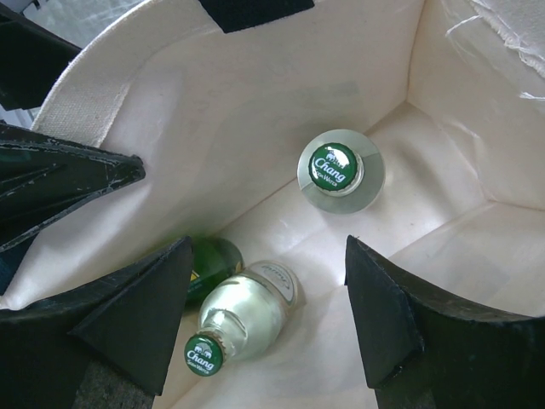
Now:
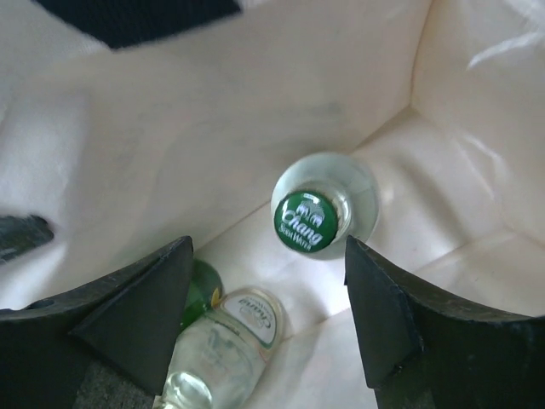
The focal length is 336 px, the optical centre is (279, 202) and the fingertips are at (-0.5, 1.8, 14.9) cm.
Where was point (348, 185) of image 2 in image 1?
[360, 150]
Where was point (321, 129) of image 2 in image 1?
[338, 111]
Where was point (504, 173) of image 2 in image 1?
[482, 148]
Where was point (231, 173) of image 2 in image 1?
[261, 151]
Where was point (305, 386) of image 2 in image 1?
[322, 333]
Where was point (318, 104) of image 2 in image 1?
[340, 86]
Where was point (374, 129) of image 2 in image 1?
[378, 118]
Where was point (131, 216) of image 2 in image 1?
[190, 174]
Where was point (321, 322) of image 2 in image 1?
[332, 291]
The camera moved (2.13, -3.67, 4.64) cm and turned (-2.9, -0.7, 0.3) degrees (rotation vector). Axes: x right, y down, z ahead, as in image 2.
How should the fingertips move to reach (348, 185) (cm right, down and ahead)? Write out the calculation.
Same point in image 1: (360, 150)
Lens distortion: small
Without the rotation = (360, 150) rotated by (2.9, 0.7, -0.3) degrees = (365, 132)
Disparity in y = 132 − 185 = -53 px
Pixels from centre = 132 − 202 = -70 px
Depth = (focal length × move down − pixels from centre × move ahead) ÷ disparity = (336 × (-3.67) − (-70) × 4.64) ÷ (-53) = (-1233.12 − (-324.8)) ÷ (-53) = -908.32 ÷ (-53) = 17.1 cm
Right of the camera = (x − centre x) × depth ÷ focal length = (348 − 279) × 17.1 ÷ 336 = 3.5 cm
Down from the camera = (y − centre y) × depth ÷ focal length = (185 − 202) × 17.1 ÷ 336 = -0.9 cm
From the fingertips = (right, down, depth) − fingertips = (3.5, -0.9, 17.1) − (-0.5, 1.8, 14.9) = (4.0, -2.7, 2.2) cm
Between the fingers? no
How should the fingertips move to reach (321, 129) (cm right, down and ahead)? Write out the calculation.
Same point in image 1: (338, 111)
Lens distortion: small
Without the rotation = (338, 111) rotated by (2.9, 0.7, -0.3) degrees = (343, 92)
Disparity in y = 92 − 129 = -37 px
Pixels from centre = 92 − 202 = -110 px
Depth = (focal length × move down − pixels from centre × move ahead) ÷ disparity = (336 × (-3.67) − (-110) × 4.64) ÷ (-37) = (-1233.12 − (-510.4)) ÷ (-37) = -722.72 ÷ (-37) = 19.5 cm
Right of the camera = (x − centre x) × depth ÷ focal length = (321 − 279) × 19.5 ÷ 336 = 2.4 cm
Down from the camera = (y − centre y) × depth ÷ focal length = (129 − 202) × 19.5 ÷ 336 = -4.2 cm
From the fingertips = (right, down, depth) − fingertips = (2.4, -4.2, 19.5) − (-0.5, 1.8, 14.9) = (2.9, -6.0, 4.6) cm
Between the fingers? no
